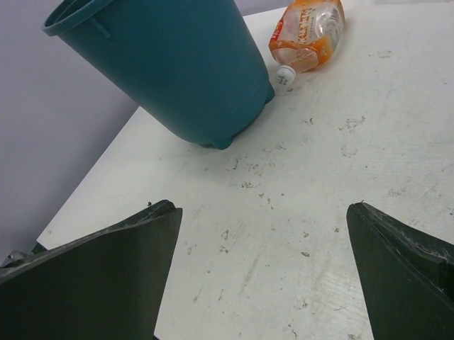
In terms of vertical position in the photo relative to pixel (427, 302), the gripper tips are further up.
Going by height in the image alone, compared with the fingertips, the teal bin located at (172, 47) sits higher.
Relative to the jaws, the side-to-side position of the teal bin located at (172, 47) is 4.5in left.
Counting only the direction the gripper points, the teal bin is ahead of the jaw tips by 10.6in.
